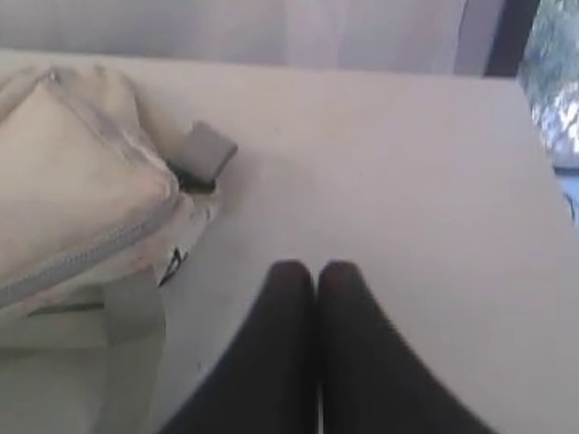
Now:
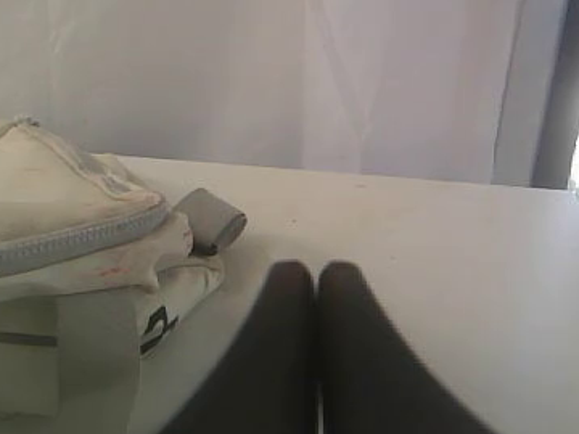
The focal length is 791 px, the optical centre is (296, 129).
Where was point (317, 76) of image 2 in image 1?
out of view
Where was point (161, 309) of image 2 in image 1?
[175, 252]
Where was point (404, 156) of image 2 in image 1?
[378, 47]
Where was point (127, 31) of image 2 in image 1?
out of view
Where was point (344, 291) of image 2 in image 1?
on the gripper
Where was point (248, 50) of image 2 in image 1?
out of view
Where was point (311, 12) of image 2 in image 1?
out of view
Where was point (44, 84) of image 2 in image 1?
out of view
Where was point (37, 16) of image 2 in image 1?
out of view
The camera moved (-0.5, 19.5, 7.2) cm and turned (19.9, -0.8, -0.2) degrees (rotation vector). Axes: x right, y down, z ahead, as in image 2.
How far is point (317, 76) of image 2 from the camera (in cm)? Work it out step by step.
In image 1: out of view, so can't triangulate
Estimated depth ~ 78.7 cm
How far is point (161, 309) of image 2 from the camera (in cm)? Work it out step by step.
In image 1: (175, 252)
Lens distortion: small
With the camera's turn undone = (175, 252) rotated by (-19.9, 0.8, 0.2) degrees = (171, 562)
Disparity in y = 562 - 309 = 253 px
Pixels from centre = 562 - 129 = 433 px
Depth = (focal length * move down - pixels from centre * move ahead) / disparity = (791 * 19.5 - 433 * 7.2) / 253 = (15424.5 - 3117.6) / 253 = 12306.9 / 253 = 48.6 cm
